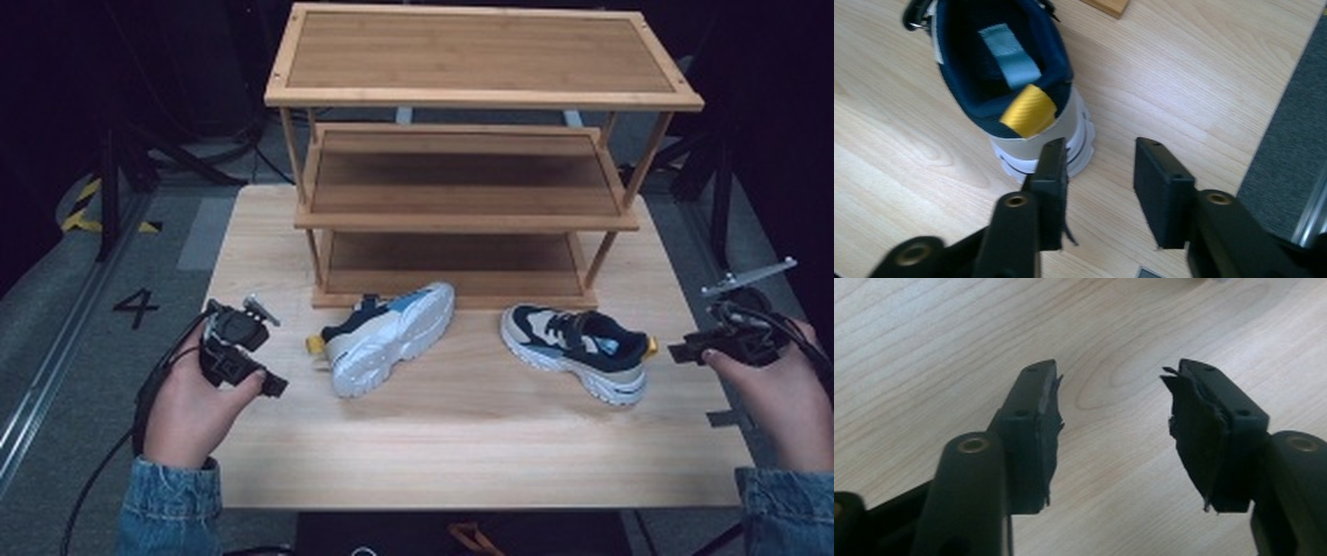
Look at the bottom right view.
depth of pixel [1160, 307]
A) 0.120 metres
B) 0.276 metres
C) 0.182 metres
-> C
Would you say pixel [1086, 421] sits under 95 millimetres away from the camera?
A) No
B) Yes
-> A
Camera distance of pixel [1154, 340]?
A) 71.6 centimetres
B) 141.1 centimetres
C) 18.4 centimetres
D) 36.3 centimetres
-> C
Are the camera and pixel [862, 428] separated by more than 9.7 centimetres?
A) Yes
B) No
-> A
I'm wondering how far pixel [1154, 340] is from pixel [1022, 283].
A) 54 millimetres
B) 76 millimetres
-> B
